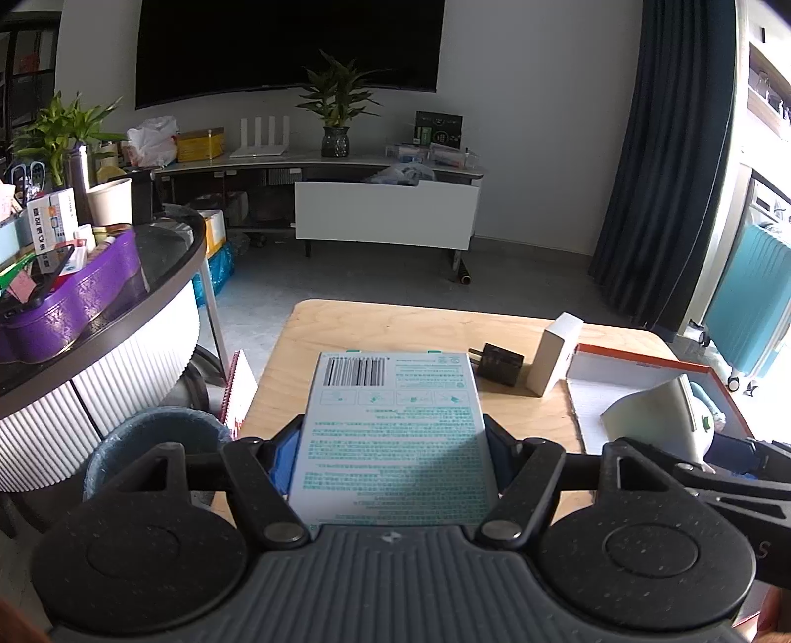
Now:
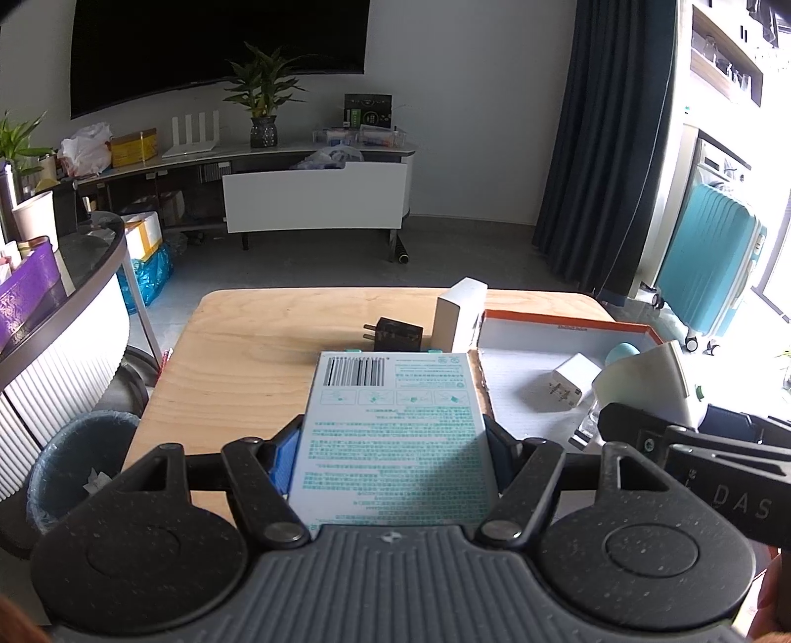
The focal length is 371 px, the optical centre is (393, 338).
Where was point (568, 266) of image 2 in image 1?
[623, 299]
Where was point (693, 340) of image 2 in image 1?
[736, 380]
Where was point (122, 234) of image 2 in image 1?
[205, 231]
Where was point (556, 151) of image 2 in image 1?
[617, 183]
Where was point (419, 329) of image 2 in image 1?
[520, 357]
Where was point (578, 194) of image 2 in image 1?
[637, 228]
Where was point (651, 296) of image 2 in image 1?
[698, 333]
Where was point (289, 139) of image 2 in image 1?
[360, 151]
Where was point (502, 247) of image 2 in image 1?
[559, 275]
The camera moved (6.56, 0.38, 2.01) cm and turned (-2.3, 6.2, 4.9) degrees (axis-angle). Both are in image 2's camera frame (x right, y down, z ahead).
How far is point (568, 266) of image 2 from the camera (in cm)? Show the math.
Match in image 1: (623, 299)
Lens distortion: too large to triangulate
Depth ≈ 135.2 cm
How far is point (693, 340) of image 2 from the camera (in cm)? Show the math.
Match in image 1: (736, 380)
Lens distortion: too large to triangulate
Depth ≈ 109.1 cm
